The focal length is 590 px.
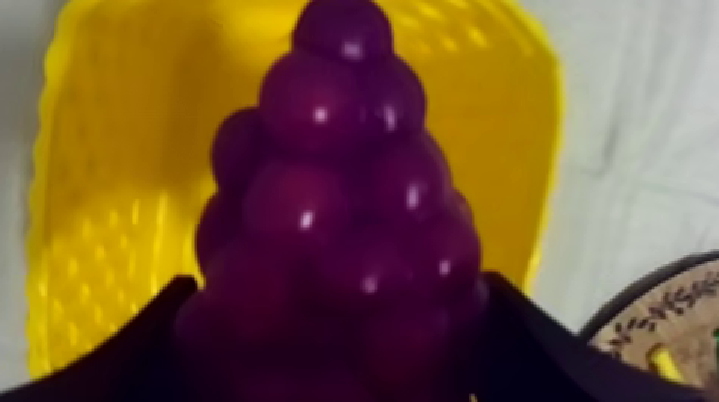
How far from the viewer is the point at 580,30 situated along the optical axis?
12.62 inches

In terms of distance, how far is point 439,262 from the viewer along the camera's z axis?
4.20 inches

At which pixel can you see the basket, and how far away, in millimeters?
[100,188], 242 millimeters

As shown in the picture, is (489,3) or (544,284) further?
(544,284)

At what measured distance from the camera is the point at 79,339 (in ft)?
0.741

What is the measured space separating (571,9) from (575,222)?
0.128m

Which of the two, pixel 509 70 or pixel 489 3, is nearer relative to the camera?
pixel 489 3

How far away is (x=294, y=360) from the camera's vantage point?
101 millimetres

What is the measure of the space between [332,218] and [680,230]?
334 millimetres

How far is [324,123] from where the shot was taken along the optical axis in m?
0.104

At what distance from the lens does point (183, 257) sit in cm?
30.8

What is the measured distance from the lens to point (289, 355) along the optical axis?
0.332 ft

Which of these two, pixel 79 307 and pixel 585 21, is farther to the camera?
pixel 585 21

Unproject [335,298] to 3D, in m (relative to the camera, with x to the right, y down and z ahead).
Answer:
(-0.004, 0.017, 0.101)

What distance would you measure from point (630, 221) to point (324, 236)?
0.302m

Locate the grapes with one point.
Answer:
(327, 188)

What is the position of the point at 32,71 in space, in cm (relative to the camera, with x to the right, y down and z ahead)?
(-18.2, -7.1, 28.5)

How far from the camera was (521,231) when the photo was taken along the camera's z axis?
0.731 feet

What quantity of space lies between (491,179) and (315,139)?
15.5 cm
